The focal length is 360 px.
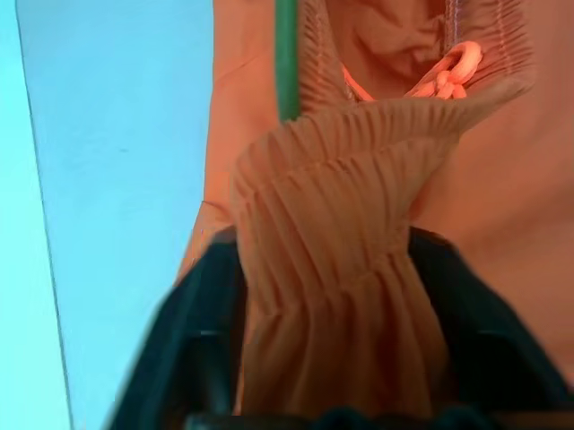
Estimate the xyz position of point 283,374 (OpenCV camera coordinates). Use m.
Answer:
(0.000, 0.030, 0.067)

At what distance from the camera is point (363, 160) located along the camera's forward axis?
0.070 m

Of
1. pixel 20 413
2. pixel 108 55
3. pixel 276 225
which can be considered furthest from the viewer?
pixel 108 55

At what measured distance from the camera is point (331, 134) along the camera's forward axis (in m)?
0.068

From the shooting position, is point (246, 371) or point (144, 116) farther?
point (144, 116)

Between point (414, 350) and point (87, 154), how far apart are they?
0.925 feet

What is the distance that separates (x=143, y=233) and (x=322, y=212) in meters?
0.194

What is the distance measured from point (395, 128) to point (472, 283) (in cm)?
3.4

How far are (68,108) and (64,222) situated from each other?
0.105 m

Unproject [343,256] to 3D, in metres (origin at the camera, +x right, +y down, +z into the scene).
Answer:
(0.011, 0.008, 0.068)

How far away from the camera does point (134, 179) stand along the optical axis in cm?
24.9

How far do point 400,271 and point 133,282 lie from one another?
0.198 meters

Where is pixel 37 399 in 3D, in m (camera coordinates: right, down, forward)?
(-0.155, 0.116, 0.223)

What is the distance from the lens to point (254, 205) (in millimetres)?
68

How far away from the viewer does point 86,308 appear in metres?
0.231

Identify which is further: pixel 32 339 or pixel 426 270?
pixel 32 339

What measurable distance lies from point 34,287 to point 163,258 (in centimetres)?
10.9

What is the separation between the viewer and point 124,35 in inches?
11.88

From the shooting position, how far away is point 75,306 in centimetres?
23.4

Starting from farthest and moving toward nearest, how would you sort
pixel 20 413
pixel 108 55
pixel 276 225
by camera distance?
1. pixel 108 55
2. pixel 20 413
3. pixel 276 225

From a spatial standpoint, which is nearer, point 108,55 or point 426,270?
point 426,270

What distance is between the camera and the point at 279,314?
0.225ft

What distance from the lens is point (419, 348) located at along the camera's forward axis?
0.214 feet
